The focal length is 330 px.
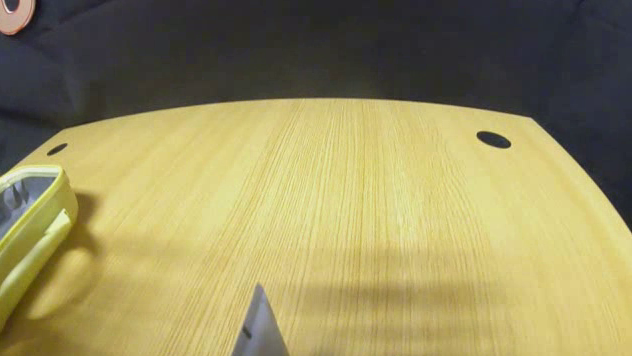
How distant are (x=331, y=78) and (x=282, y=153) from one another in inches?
8.70

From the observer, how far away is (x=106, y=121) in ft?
2.112

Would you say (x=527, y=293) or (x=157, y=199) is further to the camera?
(x=157, y=199)

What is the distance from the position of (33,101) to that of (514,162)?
3.437ft

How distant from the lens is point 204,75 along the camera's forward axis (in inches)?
22.11

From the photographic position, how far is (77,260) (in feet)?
0.866

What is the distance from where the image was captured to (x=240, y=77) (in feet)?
1.843

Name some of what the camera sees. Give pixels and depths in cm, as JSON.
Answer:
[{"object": "wooden table", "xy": [392, 252], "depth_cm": 26.4}]

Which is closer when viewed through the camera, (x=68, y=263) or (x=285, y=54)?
(x=68, y=263)

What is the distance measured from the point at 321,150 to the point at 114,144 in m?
0.388

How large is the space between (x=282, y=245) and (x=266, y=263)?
0.085 ft

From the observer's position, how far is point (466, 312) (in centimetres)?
20.6

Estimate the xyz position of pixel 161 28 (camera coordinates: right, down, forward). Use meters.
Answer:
(-0.261, -0.327, 0.478)

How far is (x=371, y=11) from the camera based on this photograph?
0.444m

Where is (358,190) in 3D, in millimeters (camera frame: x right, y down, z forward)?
(46, 14, 343)

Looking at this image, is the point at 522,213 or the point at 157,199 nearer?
the point at 522,213

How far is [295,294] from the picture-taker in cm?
22.9

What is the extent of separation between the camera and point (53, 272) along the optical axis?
247 millimetres
